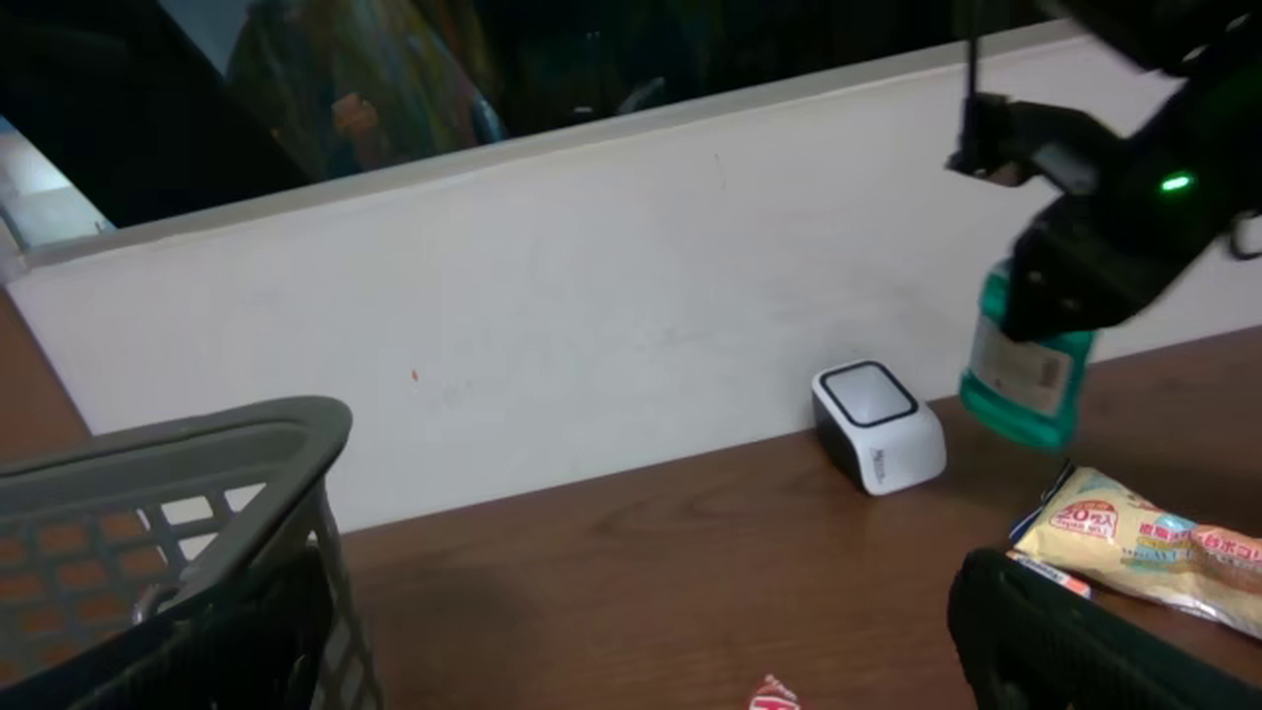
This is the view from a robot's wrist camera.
From the image, the width of the scanner is estimated at 111 millimeters.
In the real scene, the scanner located at (880, 426) and the bottle located at (1026, 365) are separated by 216 millimeters, point to point.
The distance from the camera to the scanner is 587 millimeters.
